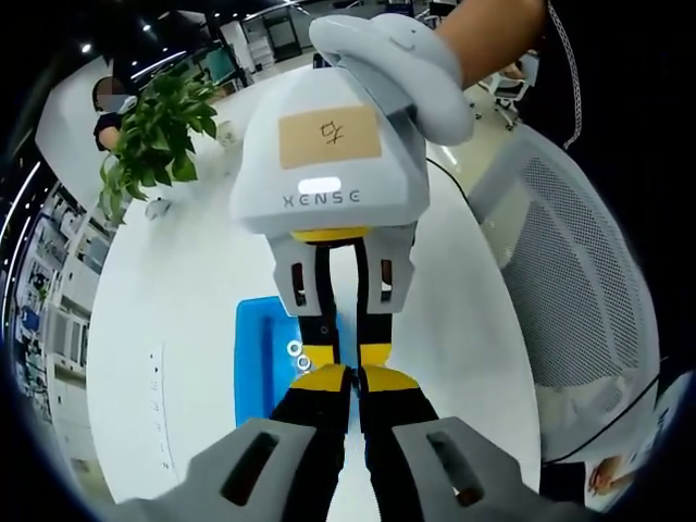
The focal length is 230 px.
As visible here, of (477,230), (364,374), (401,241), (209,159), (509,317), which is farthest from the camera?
(209,159)

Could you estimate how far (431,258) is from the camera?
29.7cm

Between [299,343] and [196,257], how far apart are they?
29.1cm

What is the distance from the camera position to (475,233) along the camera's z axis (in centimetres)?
30.2

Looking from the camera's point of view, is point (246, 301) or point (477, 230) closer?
point (246, 301)

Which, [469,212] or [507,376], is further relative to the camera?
[469,212]

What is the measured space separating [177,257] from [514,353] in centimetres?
61.9

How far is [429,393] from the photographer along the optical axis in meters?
0.217

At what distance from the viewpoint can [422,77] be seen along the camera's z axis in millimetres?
44

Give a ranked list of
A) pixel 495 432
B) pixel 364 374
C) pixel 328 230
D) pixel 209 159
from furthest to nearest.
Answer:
pixel 209 159
pixel 495 432
pixel 364 374
pixel 328 230

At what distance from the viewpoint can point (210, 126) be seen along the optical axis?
420 millimetres

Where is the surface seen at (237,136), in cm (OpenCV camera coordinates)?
(-38.3, -41.8, 61.6)

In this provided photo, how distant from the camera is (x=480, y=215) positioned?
32.7cm

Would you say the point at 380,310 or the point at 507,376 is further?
the point at 507,376

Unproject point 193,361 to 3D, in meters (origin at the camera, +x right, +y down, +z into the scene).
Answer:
(-0.254, 0.160, 0.276)

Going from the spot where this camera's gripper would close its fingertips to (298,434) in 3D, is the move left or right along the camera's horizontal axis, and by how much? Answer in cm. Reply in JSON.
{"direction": "left", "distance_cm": 1.9}

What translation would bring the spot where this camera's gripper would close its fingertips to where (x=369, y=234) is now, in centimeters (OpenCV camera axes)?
(0.6, -7.3, 0.9)

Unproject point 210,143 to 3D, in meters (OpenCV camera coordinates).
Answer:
(-0.539, -0.450, 0.665)

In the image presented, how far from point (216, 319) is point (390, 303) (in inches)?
11.70

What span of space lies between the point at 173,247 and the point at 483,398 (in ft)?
2.084

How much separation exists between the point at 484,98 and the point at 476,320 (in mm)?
2707

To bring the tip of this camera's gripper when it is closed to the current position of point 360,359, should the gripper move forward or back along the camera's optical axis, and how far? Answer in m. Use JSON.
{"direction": "forward", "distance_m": 0.030}

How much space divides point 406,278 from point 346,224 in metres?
0.083

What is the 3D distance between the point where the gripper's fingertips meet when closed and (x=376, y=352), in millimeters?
31

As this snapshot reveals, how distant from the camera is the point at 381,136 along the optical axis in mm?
51

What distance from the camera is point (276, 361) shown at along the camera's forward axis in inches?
10.25

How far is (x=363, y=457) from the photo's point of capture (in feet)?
0.621
